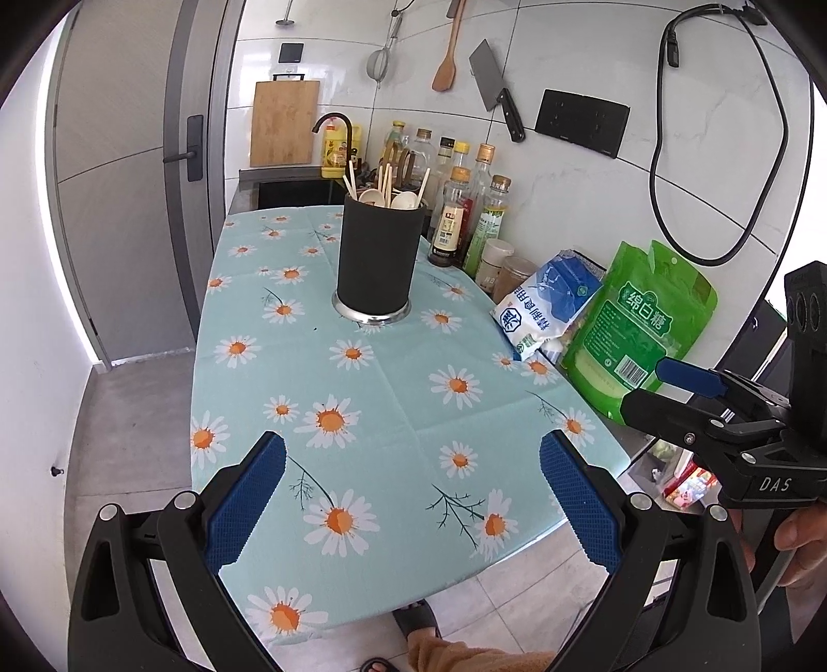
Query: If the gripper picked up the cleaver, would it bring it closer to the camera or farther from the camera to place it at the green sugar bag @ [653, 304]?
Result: Closer
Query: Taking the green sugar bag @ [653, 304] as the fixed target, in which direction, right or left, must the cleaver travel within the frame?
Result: Right
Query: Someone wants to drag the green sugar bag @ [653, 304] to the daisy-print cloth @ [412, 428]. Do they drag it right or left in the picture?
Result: Left
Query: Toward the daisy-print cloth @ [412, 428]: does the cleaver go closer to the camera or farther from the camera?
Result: Closer
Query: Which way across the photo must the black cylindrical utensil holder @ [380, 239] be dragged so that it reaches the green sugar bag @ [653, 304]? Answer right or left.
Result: Right
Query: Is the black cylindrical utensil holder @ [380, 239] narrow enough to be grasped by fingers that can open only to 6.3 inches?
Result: Yep
